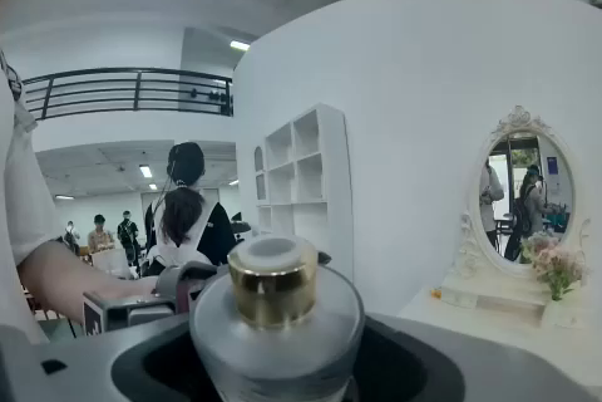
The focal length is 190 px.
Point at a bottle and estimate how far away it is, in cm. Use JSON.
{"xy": [276, 325], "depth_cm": 5.8}
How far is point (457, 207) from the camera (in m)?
0.702
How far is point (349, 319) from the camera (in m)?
0.062
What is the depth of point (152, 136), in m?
2.214
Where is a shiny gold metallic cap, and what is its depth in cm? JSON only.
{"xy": [274, 270], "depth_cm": 5.4}
